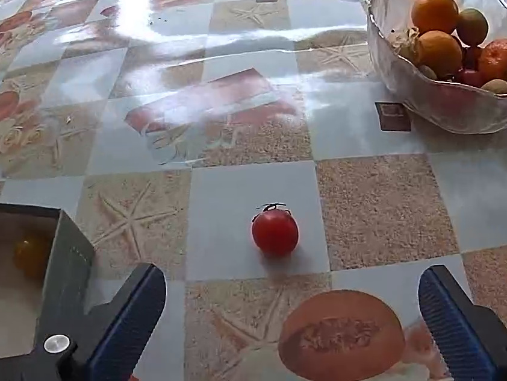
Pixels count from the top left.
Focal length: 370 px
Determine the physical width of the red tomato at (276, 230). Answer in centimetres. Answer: approx. 2.0 cm
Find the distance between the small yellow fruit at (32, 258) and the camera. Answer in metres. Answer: approx. 0.141 m
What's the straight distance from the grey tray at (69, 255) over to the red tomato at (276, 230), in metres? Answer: approx. 0.092 m
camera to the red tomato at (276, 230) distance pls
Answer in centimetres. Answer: approx. 15.6 cm
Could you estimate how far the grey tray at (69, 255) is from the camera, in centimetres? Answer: approx. 13.8 cm
